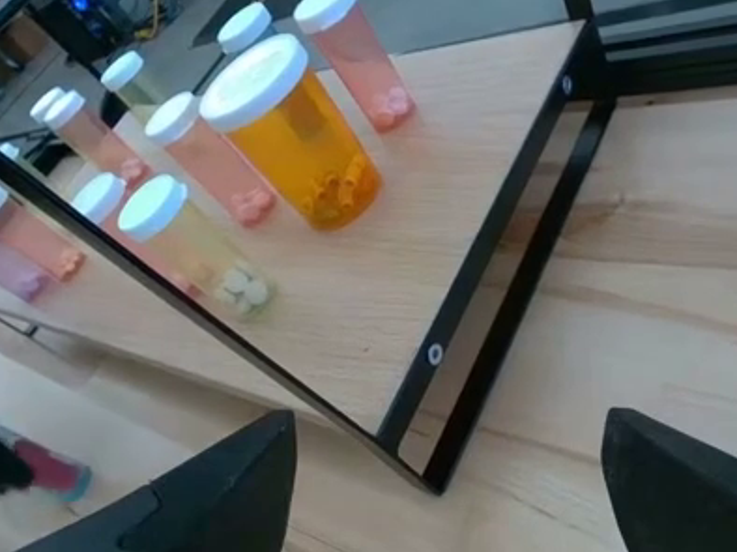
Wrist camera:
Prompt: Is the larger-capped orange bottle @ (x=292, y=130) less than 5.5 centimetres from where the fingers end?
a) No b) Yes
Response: a) No

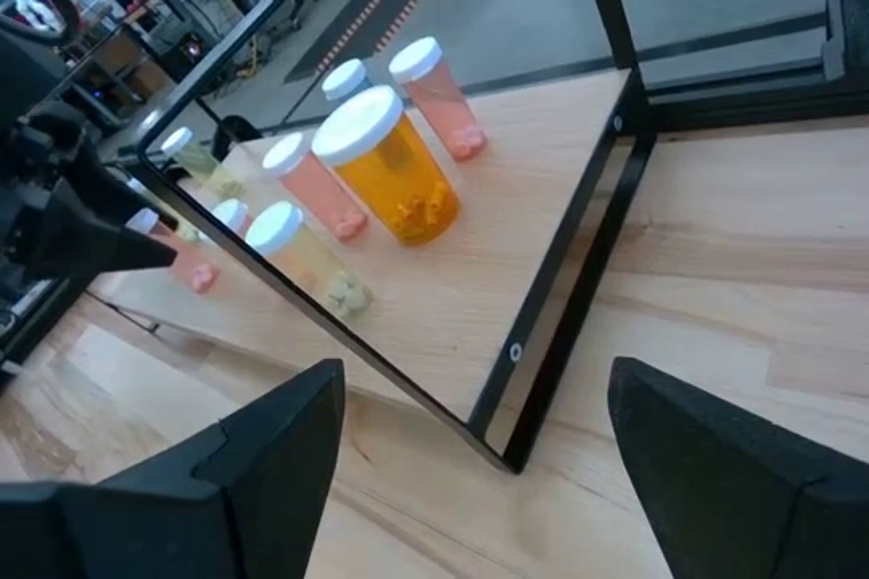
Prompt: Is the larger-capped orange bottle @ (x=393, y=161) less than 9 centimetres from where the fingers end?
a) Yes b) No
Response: b) No

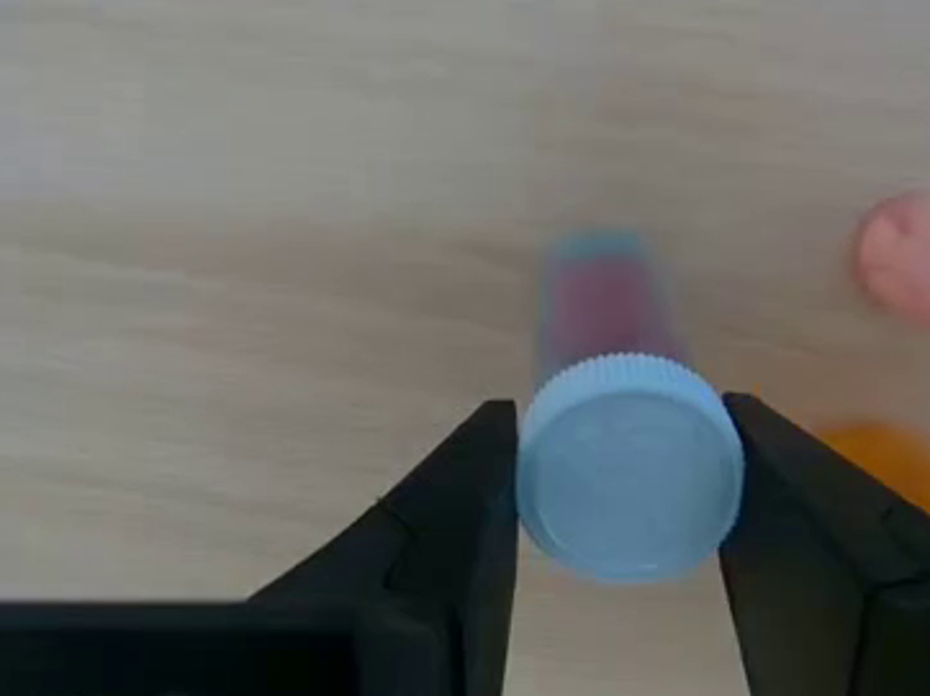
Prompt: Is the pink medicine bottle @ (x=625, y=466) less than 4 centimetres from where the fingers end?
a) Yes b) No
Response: a) Yes

